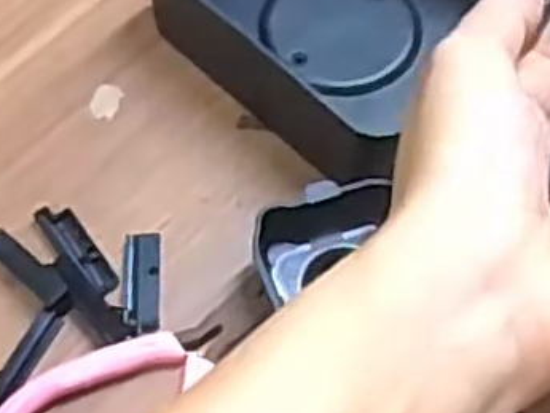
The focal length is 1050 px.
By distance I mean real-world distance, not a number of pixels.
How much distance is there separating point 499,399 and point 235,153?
14.9 cm

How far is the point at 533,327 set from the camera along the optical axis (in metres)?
0.23

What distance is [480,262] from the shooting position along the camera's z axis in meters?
0.23

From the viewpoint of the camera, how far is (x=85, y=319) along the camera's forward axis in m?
0.32

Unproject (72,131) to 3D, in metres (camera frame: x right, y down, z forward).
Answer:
(-0.070, -0.026, 0.357)

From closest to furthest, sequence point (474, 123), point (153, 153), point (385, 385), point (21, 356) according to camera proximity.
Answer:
1. point (385, 385)
2. point (474, 123)
3. point (21, 356)
4. point (153, 153)

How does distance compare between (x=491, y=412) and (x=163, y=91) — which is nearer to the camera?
(x=491, y=412)

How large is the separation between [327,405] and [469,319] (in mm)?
36

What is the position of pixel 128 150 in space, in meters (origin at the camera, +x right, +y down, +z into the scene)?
(-0.050, -0.019, 0.353)

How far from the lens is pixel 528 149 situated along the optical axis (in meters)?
0.24

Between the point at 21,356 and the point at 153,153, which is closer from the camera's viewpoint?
the point at 21,356

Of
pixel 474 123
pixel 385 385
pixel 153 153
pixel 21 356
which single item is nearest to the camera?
pixel 385 385

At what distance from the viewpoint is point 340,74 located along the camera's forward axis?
367mm

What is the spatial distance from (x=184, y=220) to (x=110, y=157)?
0.04m

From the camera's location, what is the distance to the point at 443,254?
230mm

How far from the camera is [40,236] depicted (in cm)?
33.3

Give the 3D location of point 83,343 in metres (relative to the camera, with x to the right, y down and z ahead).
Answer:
(-0.059, 0.043, 0.321)

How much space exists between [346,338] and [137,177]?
144 millimetres

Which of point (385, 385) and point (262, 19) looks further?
point (262, 19)

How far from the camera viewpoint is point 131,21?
1.246 feet

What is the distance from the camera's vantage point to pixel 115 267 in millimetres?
329

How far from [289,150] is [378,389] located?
14.8cm
